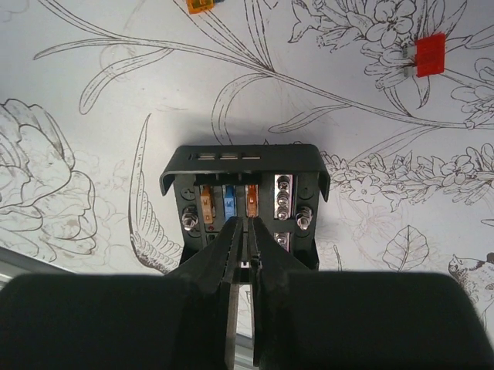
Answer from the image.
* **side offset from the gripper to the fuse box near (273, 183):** Right 1.8 centimeters.
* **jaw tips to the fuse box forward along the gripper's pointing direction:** 2.3 centimeters.
